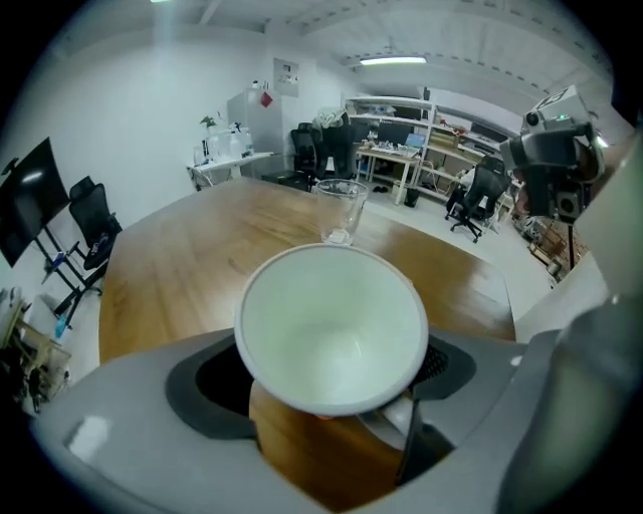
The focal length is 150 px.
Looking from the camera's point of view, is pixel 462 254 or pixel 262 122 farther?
pixel 262 122

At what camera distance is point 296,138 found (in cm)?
205.1

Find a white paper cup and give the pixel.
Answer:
(332, 327)

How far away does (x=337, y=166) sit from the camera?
1.596m

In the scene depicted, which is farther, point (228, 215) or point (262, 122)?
point (262, 122)

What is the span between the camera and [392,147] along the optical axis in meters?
2.118

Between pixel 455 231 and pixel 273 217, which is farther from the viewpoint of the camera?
pixel 455 231

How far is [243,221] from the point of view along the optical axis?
0.345m

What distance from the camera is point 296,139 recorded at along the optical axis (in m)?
2.063

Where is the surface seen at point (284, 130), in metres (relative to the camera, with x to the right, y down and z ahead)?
(-0.600, -1.962, 1.952)

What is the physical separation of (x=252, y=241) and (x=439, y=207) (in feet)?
10.438

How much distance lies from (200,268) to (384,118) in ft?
11.649

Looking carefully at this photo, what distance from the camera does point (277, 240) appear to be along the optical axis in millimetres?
295

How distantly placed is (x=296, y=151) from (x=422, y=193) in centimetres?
257.2

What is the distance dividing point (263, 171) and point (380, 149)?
1818mm

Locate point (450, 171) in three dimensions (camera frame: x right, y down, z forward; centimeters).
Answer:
(244.2, -160.3, 217.7)

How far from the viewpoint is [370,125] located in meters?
2.470

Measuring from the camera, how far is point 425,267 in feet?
0.812
